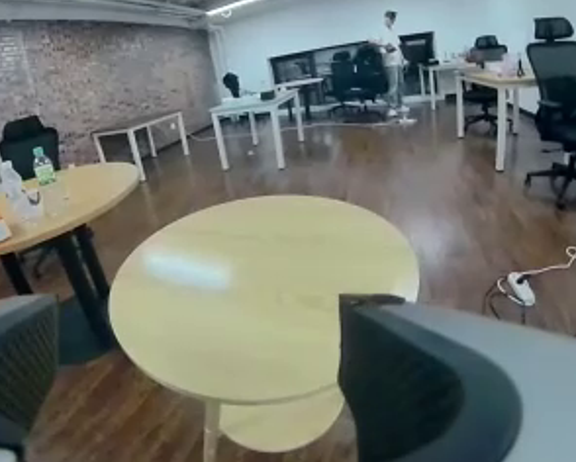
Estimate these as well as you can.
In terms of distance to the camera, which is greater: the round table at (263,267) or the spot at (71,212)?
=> the spot at (71,212)
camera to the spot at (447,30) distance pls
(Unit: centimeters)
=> 453.7 cm
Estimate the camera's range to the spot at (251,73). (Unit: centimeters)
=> 579.2 cm
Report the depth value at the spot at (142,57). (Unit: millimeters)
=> 3927 mm
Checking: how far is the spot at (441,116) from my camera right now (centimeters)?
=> 434.3 cm
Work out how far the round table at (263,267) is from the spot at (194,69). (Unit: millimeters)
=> 6279 mm
